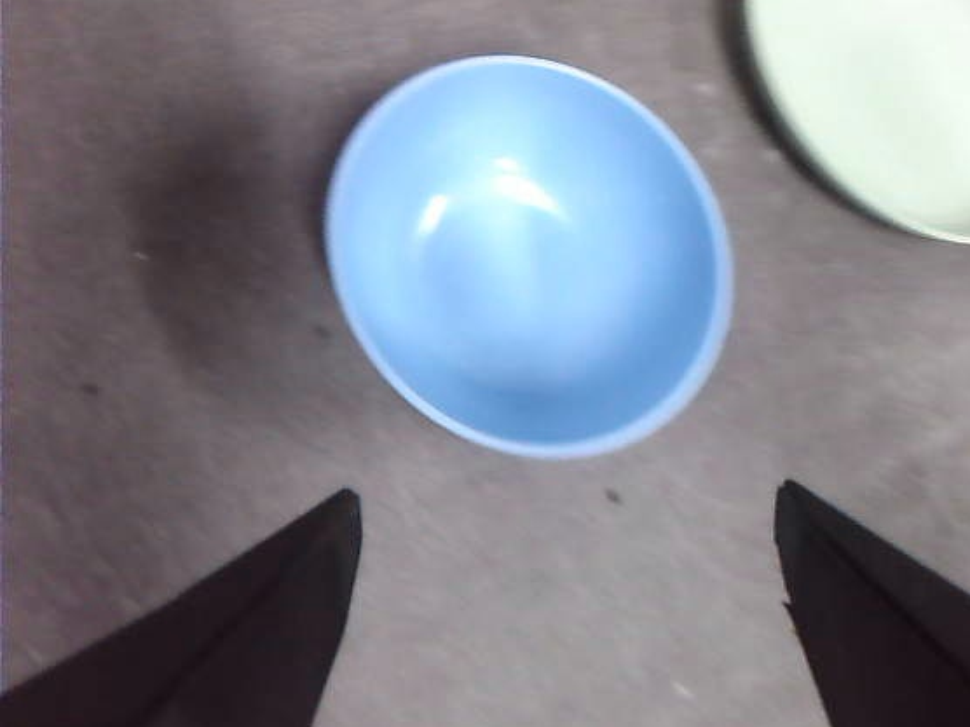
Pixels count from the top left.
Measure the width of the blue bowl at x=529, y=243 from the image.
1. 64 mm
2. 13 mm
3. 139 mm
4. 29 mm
3
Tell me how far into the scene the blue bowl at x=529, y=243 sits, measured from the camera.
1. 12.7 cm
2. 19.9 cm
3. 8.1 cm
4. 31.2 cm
4
